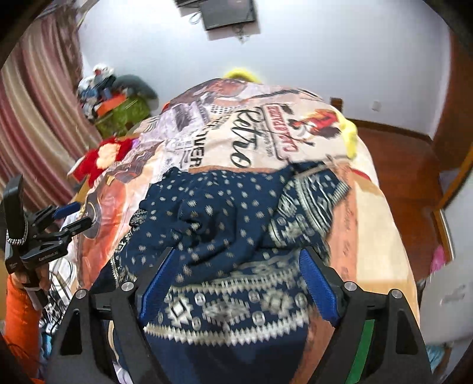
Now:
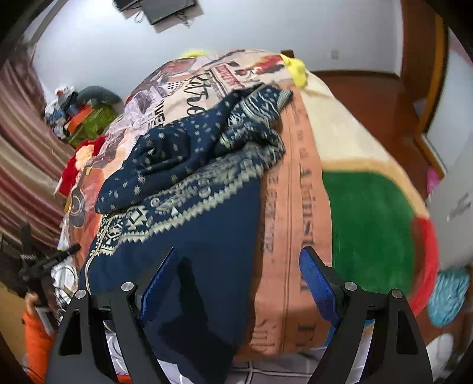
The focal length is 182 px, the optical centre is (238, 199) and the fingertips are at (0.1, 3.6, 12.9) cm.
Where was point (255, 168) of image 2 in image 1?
[308, 310]
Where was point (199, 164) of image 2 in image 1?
[246, 259]
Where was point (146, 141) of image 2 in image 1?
[190, 211]
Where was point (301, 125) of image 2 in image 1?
[350, 233]
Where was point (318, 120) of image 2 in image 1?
[365, 228]
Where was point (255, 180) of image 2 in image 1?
[306, 326]
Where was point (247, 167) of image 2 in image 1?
[302, 308]
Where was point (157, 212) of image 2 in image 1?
[204, 316]
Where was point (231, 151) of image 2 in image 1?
[279, 249]
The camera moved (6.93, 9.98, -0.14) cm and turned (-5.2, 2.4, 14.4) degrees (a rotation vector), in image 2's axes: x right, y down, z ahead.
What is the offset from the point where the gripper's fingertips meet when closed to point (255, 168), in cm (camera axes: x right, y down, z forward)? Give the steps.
Same point in image 1: (308, 310)
Lens distortion: too large to triangulate
Estimated depth ≈ 15.5 cm
Right of the camera = (x − centre x) × depth ÷ focal length = (255 − 238) × 15.5 ÷ 182 = 1.4 cm
Down from the camera = (y − centre y) × depth ÷ focal length = (168 − 199) × 15.5 ÷ 182 = -2.6 cm
From the fingertips = (right, down, depth) − fingertips = (1.4, -2.6, 15.5) − (0.1, 3.6, 12.9) = (1.3, -6.2, 2.6) cm
Would the fingertips close on that exact spot? no
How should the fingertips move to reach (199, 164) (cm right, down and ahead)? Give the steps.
Same point in image 1: (246, 259)
Lens distortion: small
Corrected for the turn = (246, 259) rotated by (5.2, -2.4, -14.4) degrees = (251, 238)
Disparity in y = 238 − 164 = 74 px
Pixels from centre = 238 − 199 = 39 px
Depth = (focal length × move down − pixels from centre × move ahead) ÷ disparity = (182 × 9.98 − 39 × (-0.14)) ÷ 74 = (1816.36 − (-5.46)) ÷ 74 = 1821.82 ÷ 74 = 24.6 cm
Right of the camera ≈ -5.4 cm
Down from the camera ≈ -4.9 cm
From the fingertips = (right, down, depth) − fingertips = (-5.4, -4.9, 24.6) − (0.1, 3.6, 12.9) = (-5.5, -8.5, 11.7) cm
Would the fingertips close on that exact spot? no
